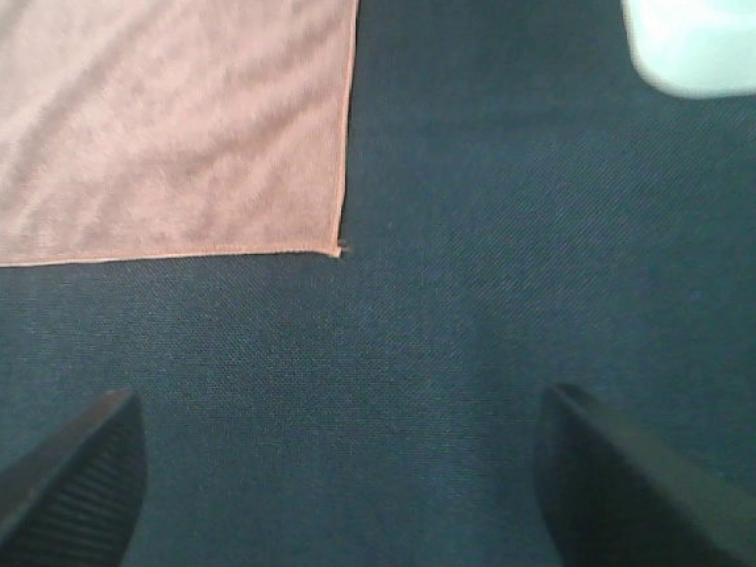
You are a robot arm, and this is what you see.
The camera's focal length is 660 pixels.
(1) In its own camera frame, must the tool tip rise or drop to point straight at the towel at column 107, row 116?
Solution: Up
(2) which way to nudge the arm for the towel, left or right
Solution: Left
